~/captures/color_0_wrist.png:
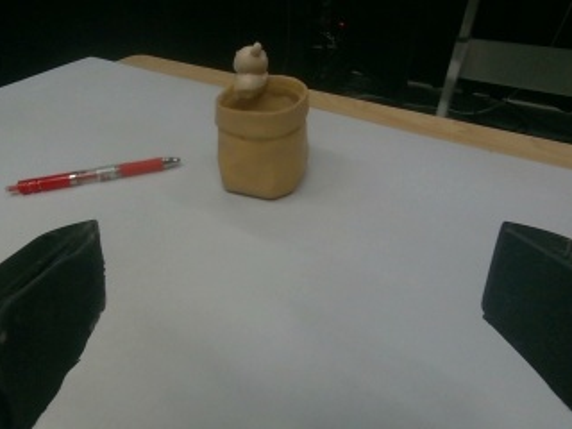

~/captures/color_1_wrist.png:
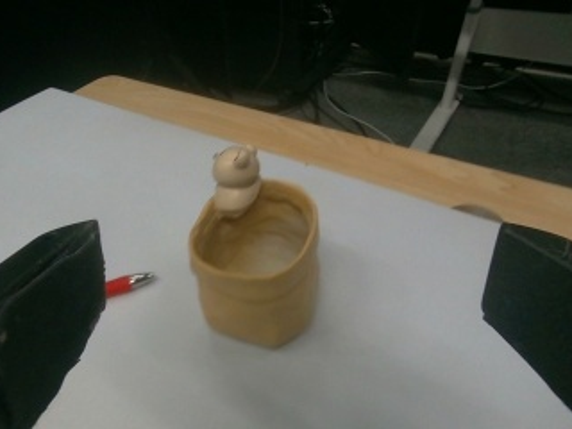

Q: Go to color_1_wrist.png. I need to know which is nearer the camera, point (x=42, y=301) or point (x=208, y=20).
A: Point (x=42, y=301) sits closer.
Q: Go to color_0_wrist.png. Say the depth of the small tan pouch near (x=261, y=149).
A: Depth: 284 millimeters.
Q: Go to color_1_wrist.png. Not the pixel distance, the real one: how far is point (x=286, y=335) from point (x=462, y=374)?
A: I get 101 millimeters.
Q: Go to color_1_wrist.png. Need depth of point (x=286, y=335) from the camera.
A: About 228 millimeters from the camera.
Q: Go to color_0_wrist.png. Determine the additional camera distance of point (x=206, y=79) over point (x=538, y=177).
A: 236 millimeters.
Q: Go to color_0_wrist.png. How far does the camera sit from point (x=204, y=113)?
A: I'd say 447 millimeters.
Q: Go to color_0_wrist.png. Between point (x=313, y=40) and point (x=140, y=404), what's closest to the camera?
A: Point (x=140, y=404).
